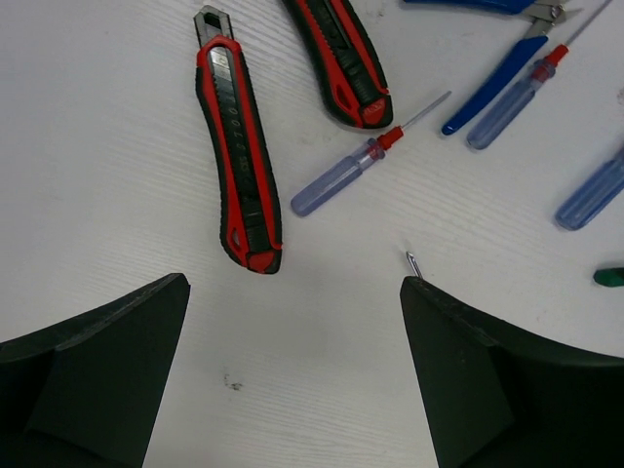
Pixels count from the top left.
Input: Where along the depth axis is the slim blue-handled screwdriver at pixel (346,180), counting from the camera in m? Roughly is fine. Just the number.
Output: 0.25
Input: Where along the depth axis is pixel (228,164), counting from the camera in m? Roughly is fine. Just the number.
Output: 0.23
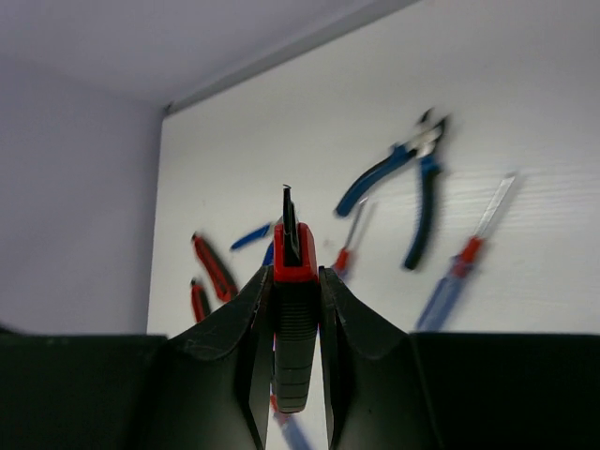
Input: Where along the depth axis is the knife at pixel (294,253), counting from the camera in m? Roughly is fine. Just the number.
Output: 0.13
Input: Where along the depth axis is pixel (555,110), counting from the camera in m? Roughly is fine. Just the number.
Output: 0.29
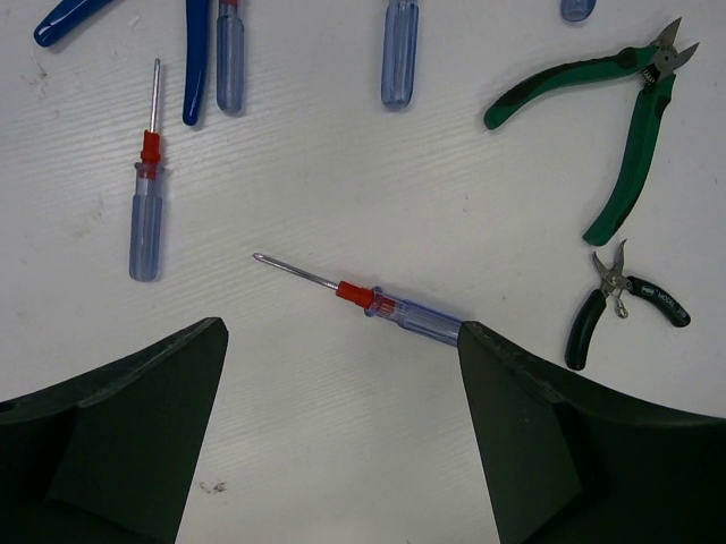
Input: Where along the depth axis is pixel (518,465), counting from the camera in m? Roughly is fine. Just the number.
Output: 0.10
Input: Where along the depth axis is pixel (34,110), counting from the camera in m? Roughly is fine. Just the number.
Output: 0.25
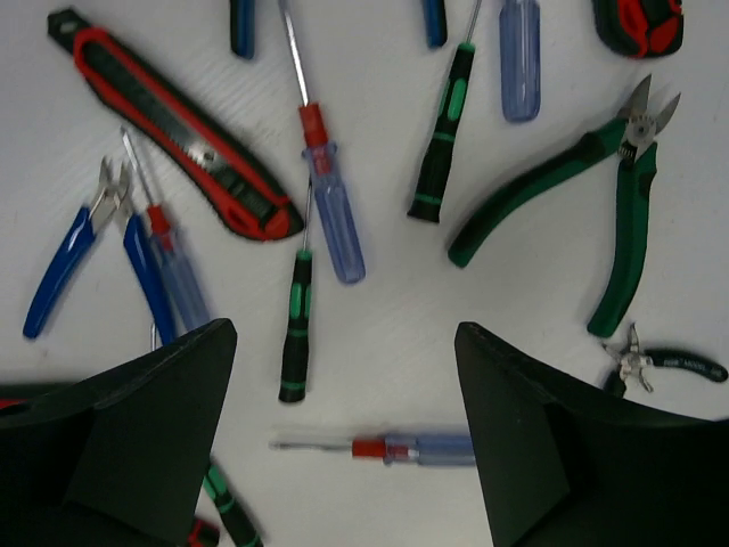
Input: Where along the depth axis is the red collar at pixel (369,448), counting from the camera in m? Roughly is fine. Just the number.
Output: 0.30
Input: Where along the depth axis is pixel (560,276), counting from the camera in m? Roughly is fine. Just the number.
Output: 0.28
